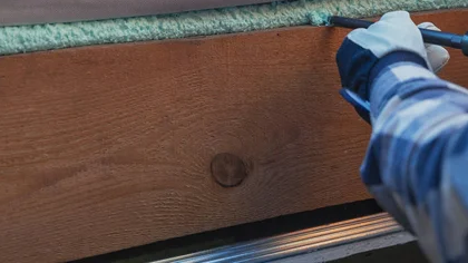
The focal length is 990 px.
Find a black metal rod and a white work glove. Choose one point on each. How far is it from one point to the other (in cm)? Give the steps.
Black metal rod: pixel (425, 32), depth ≈ 100.1 cm
White work glove: pixel (379, 48), depth ≈ 94.0 cm
Gap across the image ≈ 5.6 cm
Depth gap = 100.1 − 94.0 = 6.1 cm
Straight-line distance = √(gap across the image² + depth gap²) = √(5.6² + 6.1²) = 8.3 cm
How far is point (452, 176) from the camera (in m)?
0.719
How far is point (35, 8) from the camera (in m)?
0.986
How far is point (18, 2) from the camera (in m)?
0.977
